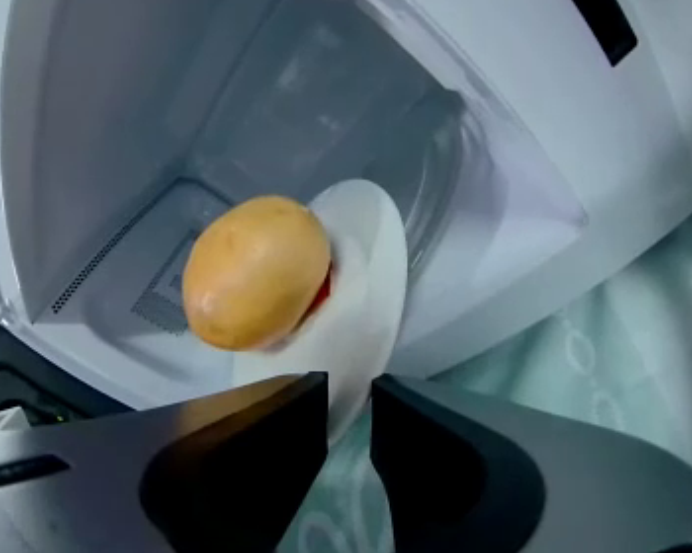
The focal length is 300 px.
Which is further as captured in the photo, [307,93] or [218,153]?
[218,153]

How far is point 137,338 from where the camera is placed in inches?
9.14

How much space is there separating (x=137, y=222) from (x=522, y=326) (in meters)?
0.338

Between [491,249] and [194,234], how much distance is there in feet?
1.115

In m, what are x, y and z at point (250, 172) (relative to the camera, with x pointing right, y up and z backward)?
(-0.120, 0.126, -0.346)

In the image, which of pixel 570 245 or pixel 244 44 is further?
pixel 244 44

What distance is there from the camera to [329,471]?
18.4 cm

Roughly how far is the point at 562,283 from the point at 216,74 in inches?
12.63

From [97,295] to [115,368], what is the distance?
65 millimetres

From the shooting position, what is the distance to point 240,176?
351 millimetres

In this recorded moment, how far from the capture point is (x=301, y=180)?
13.61 inches

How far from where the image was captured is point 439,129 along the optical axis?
0.582 ft

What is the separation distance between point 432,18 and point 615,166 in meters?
0.062

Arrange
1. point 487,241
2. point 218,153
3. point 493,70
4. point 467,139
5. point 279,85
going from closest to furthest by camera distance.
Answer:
point 493,70, point 487,241, point 467,139, point 279,85, point 218,153

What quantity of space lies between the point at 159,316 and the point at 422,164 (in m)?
0.267

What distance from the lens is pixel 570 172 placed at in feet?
0.205

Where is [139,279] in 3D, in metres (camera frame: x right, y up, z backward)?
(-0.202, -0.008, -0.264)

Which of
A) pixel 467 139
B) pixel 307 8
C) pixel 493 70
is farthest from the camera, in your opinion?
pixel 307 8

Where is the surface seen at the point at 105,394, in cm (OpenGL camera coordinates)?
(-18.5, -9.7, -19.6)

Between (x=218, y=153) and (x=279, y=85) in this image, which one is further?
(x=218, y=153)

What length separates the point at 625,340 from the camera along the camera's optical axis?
0.280ft

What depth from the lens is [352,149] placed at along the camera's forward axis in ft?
0.991

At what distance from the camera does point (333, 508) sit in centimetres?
16.4
